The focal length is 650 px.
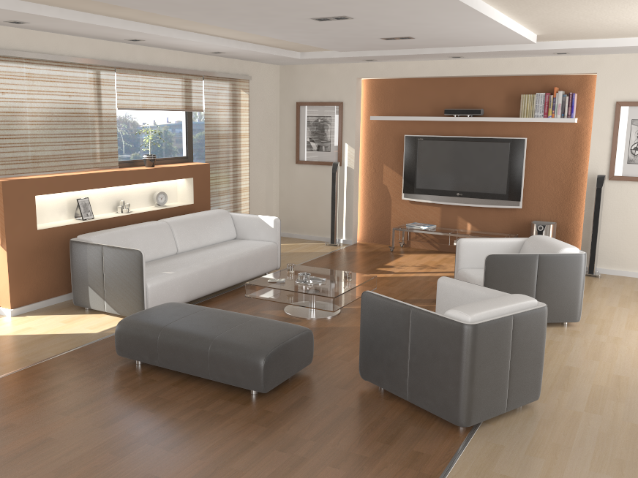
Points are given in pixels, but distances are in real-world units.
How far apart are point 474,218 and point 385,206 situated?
50.0 inches

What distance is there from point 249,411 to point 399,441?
3.03 ft

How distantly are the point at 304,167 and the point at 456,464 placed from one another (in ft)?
21.3

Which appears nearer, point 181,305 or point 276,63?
point 181,305

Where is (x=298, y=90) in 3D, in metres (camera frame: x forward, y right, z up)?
(9.29, -0.30, 2.12)

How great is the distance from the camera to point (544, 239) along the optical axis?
5.98m

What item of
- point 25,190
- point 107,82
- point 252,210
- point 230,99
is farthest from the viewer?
point 252,210

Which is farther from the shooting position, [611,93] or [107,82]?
[611,93]

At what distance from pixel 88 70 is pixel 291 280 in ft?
9.42

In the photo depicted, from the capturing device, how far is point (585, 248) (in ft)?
25.6

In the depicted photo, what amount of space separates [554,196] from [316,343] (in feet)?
14.4

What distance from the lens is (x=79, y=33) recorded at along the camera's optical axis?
5.91 meters

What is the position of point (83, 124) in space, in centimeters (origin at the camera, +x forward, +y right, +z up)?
(629, -231, 112)

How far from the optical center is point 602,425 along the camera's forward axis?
389cm

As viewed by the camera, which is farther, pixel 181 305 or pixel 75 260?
pixel 75 260

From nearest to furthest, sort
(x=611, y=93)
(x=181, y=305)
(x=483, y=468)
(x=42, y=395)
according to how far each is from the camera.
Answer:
(x=483, y=468)
(x=42, y=395)
(x=181, y=305)
(x=611, y=93)

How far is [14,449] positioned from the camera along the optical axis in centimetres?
344

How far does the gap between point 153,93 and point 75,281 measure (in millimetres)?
2402

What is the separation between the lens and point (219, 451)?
11.4ft

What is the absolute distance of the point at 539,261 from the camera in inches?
218

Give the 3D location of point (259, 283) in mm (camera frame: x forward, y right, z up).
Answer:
(5817, -536, -397)

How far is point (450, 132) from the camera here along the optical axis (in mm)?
8607

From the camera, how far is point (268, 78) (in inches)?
360
